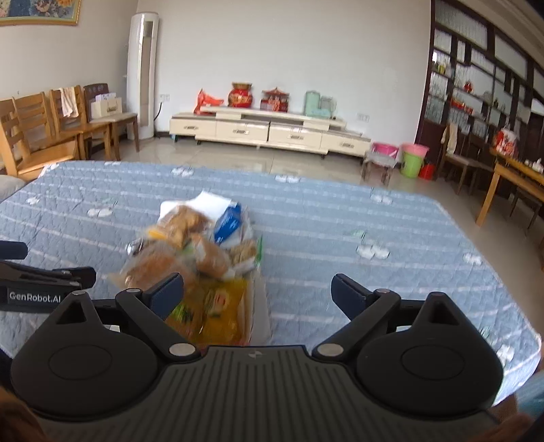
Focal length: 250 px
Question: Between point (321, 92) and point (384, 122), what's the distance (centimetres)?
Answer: 78 cm

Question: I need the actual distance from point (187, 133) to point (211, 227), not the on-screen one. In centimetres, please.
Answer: 244 cm

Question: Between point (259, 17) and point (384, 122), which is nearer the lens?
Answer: point (259, 17)

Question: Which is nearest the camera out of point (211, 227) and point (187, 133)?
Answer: point (211, 227)

